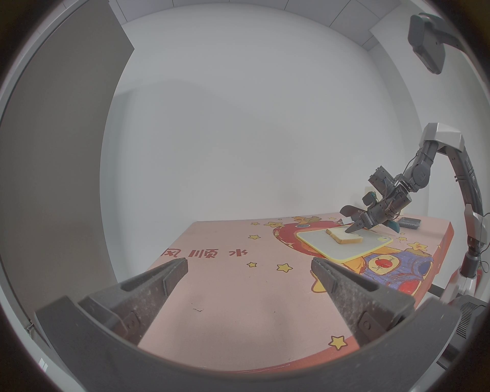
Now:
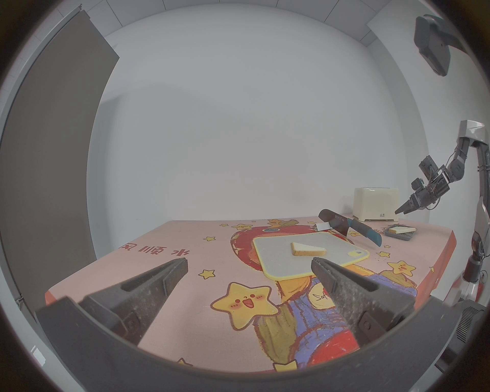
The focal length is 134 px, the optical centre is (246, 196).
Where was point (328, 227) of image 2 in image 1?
[350, 220]
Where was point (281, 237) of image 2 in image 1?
[317, 231]
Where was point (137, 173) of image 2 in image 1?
[156, 172]
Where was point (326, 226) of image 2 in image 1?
[349, 220]
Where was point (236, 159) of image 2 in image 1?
[261, 160]
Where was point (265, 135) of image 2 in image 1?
[287, 137]
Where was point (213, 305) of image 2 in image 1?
[314, 290]
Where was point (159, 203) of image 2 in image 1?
[182, 204]
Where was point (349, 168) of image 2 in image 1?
[358, 168]
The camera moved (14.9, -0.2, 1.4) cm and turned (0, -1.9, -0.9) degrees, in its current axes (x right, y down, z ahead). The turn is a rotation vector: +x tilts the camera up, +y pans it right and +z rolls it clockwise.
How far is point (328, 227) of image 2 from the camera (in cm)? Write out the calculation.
In image 1: (350, 220)
Lens distortion: too large to triangulate
Depth by eye ≈ 44.2 cm
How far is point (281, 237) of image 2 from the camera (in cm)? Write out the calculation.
In image 1: (317, 231)
Lens distortion: too large to triangulate
Depth by eye ≈ 39.6 cm
